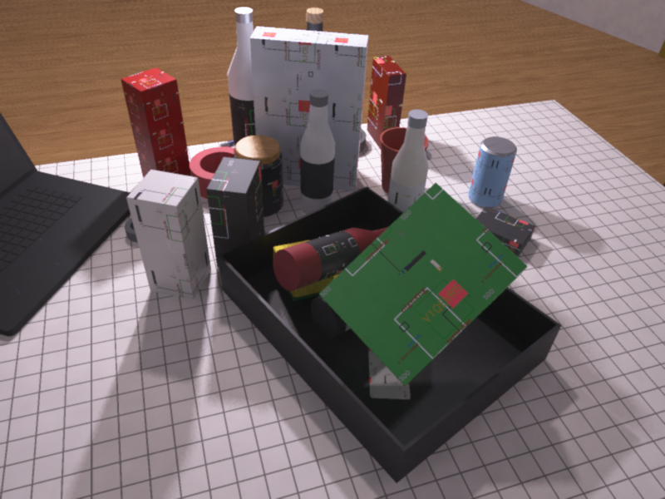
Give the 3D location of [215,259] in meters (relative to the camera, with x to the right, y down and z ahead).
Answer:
(-0.196, 0.017, 0.948)

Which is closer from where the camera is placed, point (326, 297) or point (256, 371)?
point (326, 297)

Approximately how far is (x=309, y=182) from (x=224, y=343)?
33.3cm

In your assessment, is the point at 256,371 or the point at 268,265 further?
the point at 268,265

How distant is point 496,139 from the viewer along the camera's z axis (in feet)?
3.41

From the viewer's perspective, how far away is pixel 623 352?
0.83 metres

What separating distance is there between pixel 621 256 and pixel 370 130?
575mm

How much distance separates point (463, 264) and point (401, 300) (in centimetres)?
8.8

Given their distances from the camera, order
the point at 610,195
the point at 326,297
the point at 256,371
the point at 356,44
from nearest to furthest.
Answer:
the point at 326,297 → the point at 256,371 → the point at 356,44 → the point at 610,195

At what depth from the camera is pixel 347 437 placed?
0.71 metres

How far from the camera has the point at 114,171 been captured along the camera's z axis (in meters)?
1.13

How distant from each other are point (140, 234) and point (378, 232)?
1.174ft

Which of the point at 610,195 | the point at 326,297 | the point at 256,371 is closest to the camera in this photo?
the point at 326,297

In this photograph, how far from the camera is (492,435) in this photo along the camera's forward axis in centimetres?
72.4

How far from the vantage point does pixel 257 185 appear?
0.89 m

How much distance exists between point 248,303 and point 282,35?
452 millimetres

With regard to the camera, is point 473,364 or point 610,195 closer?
point 473,364

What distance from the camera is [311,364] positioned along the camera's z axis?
73.1 cm

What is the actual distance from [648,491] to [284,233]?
0.60 metres

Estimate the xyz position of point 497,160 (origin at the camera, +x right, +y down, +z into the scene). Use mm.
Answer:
(295, -160, 1009)

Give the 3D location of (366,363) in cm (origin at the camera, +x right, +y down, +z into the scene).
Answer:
(4.9, 16.1, 79.6)

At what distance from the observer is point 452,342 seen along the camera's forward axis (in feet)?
2.73

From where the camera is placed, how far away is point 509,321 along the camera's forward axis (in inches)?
33.07
